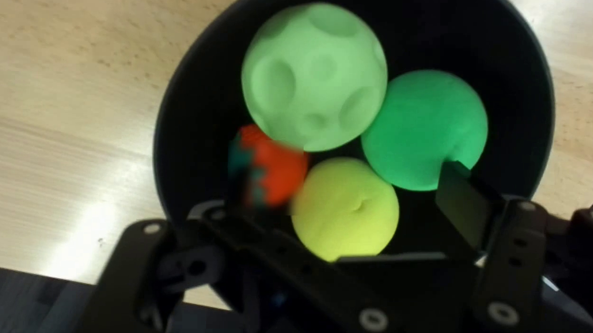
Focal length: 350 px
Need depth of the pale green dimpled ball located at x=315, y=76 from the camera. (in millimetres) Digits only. 138
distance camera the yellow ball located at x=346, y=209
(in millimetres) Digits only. 179
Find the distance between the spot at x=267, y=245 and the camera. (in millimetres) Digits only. 92
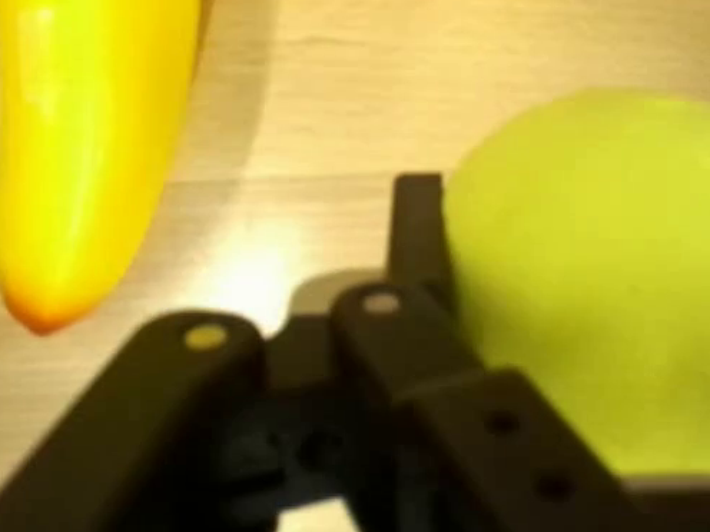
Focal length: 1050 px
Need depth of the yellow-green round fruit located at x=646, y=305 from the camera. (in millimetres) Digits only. 131
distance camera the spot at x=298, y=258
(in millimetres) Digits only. 271
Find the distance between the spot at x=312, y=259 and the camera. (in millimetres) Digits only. 272
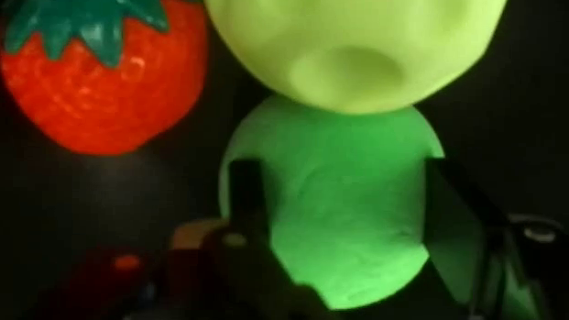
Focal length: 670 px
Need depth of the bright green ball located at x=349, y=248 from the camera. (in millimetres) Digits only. 156
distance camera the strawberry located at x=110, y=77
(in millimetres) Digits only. 135
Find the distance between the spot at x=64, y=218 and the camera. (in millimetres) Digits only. 179
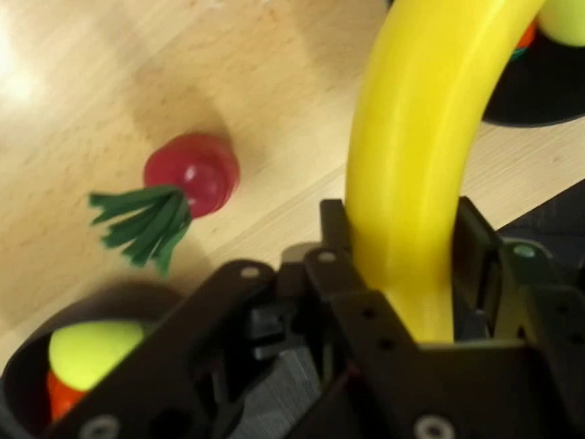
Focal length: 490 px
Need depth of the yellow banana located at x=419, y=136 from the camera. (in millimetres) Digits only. 124
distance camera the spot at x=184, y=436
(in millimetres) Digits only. 77
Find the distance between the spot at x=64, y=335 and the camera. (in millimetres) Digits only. 351
